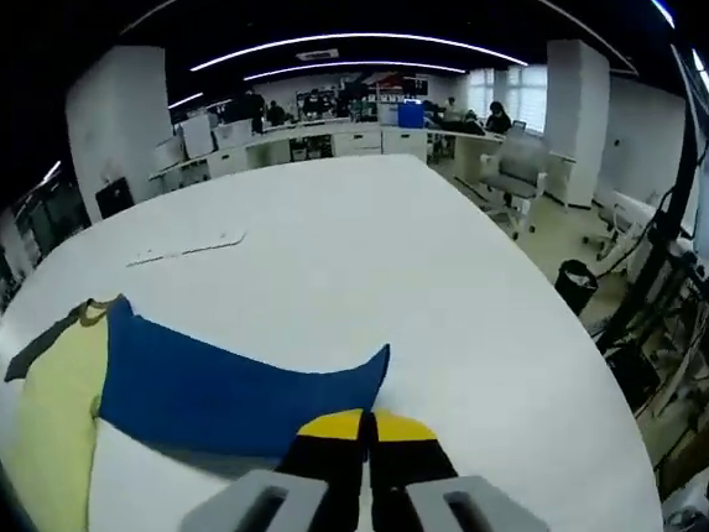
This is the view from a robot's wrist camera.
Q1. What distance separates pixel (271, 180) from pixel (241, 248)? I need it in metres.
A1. 0.429 metres

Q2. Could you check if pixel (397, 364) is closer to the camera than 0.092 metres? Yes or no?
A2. no

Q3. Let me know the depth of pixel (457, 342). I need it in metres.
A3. 0.211 metres

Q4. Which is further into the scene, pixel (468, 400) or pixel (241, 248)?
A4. pixel (241, 248)

